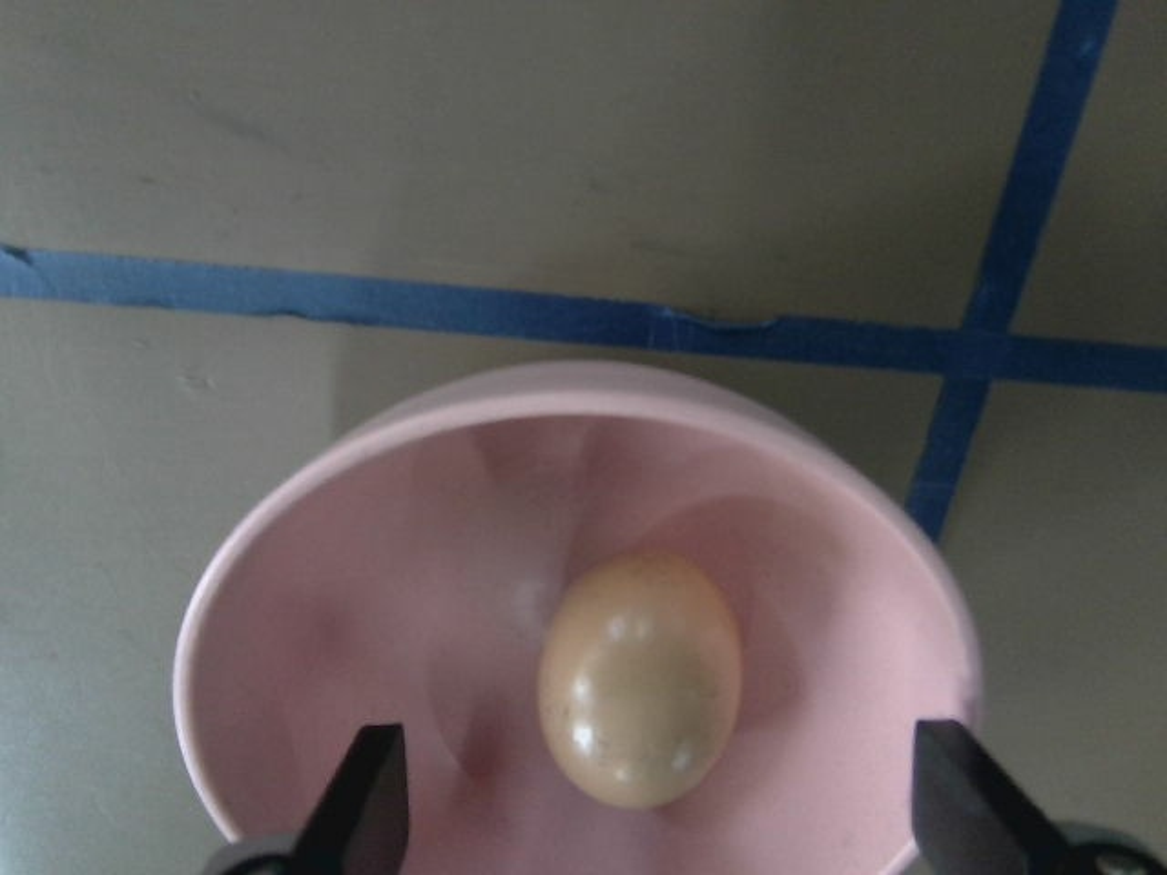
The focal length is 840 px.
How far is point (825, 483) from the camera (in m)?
0.125
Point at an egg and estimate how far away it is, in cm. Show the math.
Position in the image: (642, 651)
Opposite edges: (640, 555), (640, 808)
Size in pixels = 808 - 555 = 253 px
Physical size: about 5.2 cm
Depth = focal length * physical size / size in pixels = 840 * 5.2 / 253 = 17.3 cm
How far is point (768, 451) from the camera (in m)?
0.116
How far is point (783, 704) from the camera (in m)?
0.179
